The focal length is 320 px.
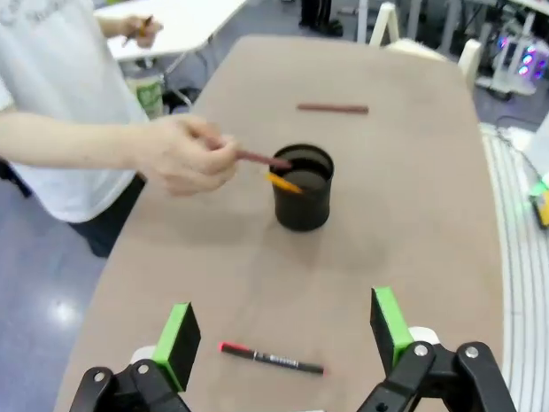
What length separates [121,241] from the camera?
48.0 cm

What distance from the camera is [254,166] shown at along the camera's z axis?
540mm

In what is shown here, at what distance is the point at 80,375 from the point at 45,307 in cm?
148.3

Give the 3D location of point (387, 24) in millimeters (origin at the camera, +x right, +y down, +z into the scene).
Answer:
(457, -744, 1113)

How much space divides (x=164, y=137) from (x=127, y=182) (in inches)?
15.83

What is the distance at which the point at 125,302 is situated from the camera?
1.385 feet

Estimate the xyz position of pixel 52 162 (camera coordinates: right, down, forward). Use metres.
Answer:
(-0.289, -0.058, 0.347)

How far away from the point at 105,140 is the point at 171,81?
240.0 centimetres

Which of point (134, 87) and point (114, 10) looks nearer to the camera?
point (114, 10)

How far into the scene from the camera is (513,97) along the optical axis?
1.999m

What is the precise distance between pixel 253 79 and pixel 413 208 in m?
0.447

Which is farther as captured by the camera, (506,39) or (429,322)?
(506,39)

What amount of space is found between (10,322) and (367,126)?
2103mm

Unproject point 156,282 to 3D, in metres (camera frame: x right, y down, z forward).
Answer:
(-0.172, 0.110, 0.437)

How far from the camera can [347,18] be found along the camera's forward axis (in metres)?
2.777

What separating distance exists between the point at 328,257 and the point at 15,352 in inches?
75.57

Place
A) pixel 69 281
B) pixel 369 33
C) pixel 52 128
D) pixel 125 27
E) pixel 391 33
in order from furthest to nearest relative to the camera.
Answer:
pixel 369 33 > pixel 69 281 > pixel 391 33 > pixel 125 27 > pixel 52 128

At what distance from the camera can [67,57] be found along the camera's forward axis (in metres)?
0.432

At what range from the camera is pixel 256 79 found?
685 millimetres

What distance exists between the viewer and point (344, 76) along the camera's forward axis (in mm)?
669

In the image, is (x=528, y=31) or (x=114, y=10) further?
(x=528, y=31)

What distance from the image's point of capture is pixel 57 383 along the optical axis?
46.62 inches

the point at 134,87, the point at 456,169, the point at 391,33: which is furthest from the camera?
the point at 134,87
